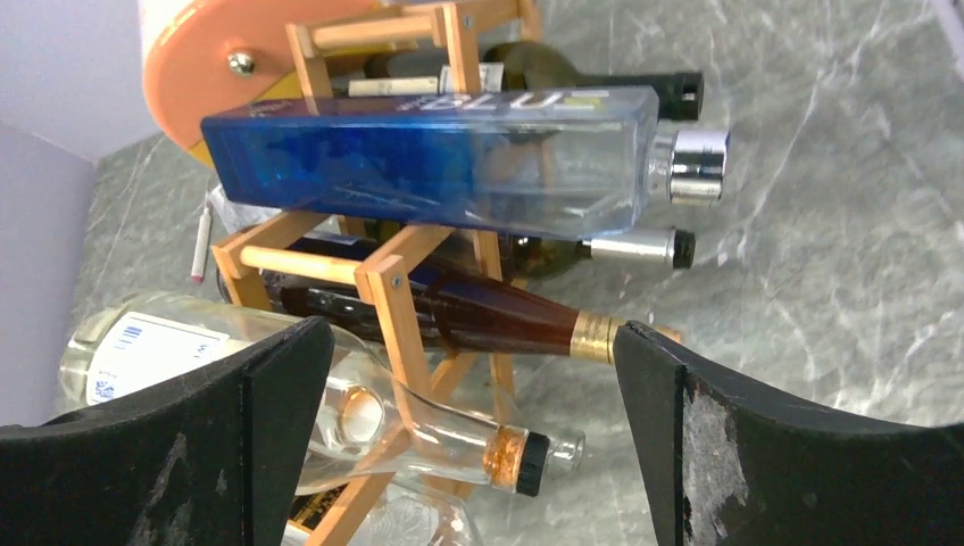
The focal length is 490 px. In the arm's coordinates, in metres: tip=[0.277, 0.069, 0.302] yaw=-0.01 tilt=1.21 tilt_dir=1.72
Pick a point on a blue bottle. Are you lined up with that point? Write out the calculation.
Blue bottle: at (432, 159)
Going straight down, the gripper lands at: (624, 392)
Gap right in the picture ≈ -0.049 m
Gap up in the picture ≈ 0.099 m
Picture right, in the arm's axes = (cos(yaw), sin(yaw)) = (cos(-0.01), sin(-0.01)) = (1.000, -0.010)
Picture up, in the arm's axes = (-sin(yaw), cos(yaw)) = (0.010, 1.000)
Move = gap right · picture right + gap up · picture up = -0.049 · (1.000, -0.010) + 0.099 · (0.010, 1.000) = (-0.048, 0.099) m
Goal = tip + move = (0.277, 0.069) + (-0.048, 0.099) = (0.229, 0.168) m
Distance to move = √((-0.048)² + 0.099²) = 0.110 m
Lined up (within 0.02 m)? 0.110 ≥ 0.02, so no
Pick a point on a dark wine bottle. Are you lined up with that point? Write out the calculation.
Dark wine bottle: at (466, 309)
Going straight down, the gripper lands at: (624, 392)
Gap right in the picture ≈ -0.072 m
Gap up in the picture ≈ 0.044 m
Picture right, in the arm's axes = (cos(yaw), sin(yaw)) = (cos(-0.01), sin(-0.01)) = (1.000, -0.010)
Picture up, in the arm's axes = (-sin(yaw), cos(yaw)) = (0.010, 1.000)
Move = gap right · picture right + gap up · picture up = -0.072 · (1.000, -0.010) + 0.044 · (0.010, 1.000) = (-0.072, 0.045) m
Goal = tip + move = (0.277, 0.069) + (-0.072, 0.045) = (0.205, 0.114) m
Distance to move = √((-0.072)² + 0.045²) = 0.085 m
Lined up (within 0.02 m)? 0.085 ≥ 0.02, so no
